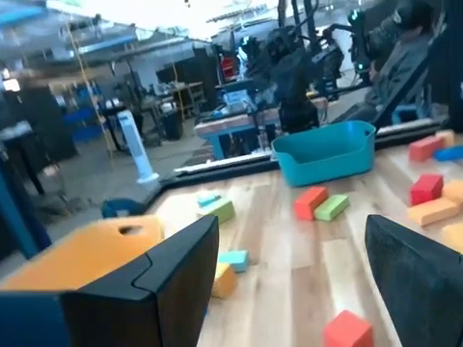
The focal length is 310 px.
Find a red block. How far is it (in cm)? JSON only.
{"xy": [426, 188], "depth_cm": 44.9}
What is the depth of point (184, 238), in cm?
8.4
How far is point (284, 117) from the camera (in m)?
0.73
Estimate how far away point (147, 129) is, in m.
4.89
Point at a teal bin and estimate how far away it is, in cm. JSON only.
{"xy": [313, 148], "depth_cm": 72.0}
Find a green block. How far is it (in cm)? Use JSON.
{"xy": [335, 205], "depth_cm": 49.2}
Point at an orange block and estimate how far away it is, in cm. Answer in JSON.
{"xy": [347, 332], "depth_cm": 25.4}
